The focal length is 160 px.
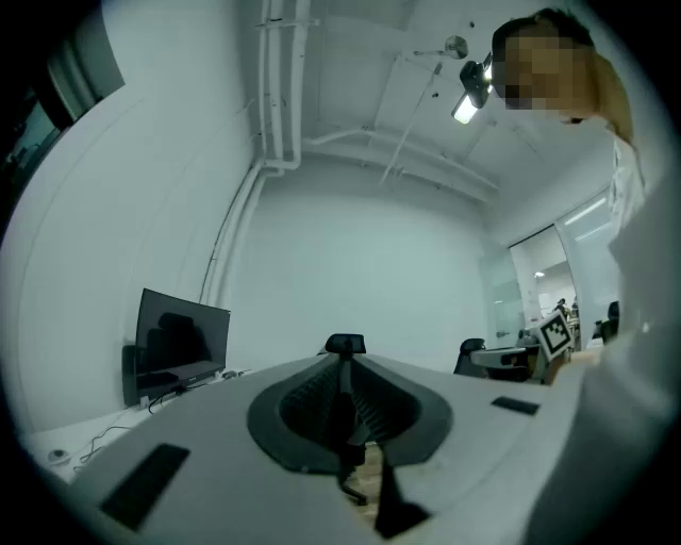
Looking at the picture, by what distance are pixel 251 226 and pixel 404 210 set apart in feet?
6.561

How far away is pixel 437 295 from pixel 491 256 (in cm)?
174.6

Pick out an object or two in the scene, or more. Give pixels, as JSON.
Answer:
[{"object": "monitor", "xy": [181, 341]}]

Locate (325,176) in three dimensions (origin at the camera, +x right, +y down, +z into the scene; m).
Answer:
(-0.242, -1.372, 2.045)

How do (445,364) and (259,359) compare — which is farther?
(445,364)

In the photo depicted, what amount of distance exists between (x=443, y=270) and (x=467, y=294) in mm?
528

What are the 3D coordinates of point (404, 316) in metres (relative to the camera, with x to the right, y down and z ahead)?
(0.665, 0.459, 1.613)

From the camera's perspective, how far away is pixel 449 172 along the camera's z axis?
2212mm

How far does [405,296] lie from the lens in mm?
1687

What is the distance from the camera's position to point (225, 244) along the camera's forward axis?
1045 mm

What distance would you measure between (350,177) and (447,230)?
1.690 m

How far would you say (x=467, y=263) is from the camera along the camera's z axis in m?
2.083

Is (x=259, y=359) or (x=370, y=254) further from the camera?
(x=370, y=254)

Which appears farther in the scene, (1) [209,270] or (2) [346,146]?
(2) [346,146]

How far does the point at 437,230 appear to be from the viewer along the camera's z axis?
2146mm

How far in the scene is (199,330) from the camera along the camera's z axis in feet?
1.991

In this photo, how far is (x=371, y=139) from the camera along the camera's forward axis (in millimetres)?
1865

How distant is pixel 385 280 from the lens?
169.4cm
